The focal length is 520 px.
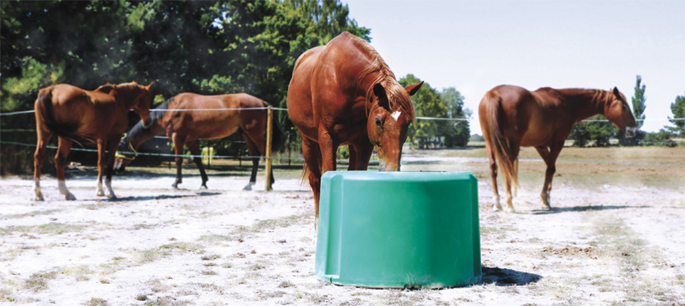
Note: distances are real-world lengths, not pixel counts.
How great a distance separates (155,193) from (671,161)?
59.4 ft

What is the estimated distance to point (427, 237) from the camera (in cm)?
295

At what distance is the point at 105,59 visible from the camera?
1473cm

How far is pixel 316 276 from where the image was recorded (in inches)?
128

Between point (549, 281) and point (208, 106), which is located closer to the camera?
point (549, 281)

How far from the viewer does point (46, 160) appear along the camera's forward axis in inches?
581

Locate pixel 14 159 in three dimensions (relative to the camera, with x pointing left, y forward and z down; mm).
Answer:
(8638, 13695, 164)

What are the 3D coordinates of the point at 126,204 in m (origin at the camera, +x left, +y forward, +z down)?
(3.27, 7.86, 0.78)

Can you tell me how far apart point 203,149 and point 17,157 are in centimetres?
827

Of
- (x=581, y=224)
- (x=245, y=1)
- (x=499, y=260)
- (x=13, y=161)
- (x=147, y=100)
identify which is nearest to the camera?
(x=499, y=260)

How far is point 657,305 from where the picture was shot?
8.68ft

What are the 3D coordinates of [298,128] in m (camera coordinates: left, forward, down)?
(0.40, 4.77, -0.23)

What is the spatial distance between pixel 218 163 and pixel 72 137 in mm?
15237

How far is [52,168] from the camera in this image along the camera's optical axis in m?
15.0

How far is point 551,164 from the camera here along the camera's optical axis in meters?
8.08

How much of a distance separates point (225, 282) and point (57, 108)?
20.1 ft

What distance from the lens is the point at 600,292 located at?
116 inches

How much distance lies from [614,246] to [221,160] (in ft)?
71.2

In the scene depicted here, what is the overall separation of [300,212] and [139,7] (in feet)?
39.1

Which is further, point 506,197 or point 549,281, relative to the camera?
point 506,197

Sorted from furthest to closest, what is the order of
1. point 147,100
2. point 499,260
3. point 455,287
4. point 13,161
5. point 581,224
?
point 13,161 → point 147,100 → point 581,224 → point 499,260 → point 455,287

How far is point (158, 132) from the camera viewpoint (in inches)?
440

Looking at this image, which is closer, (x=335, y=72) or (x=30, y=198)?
(x=335, y=72)
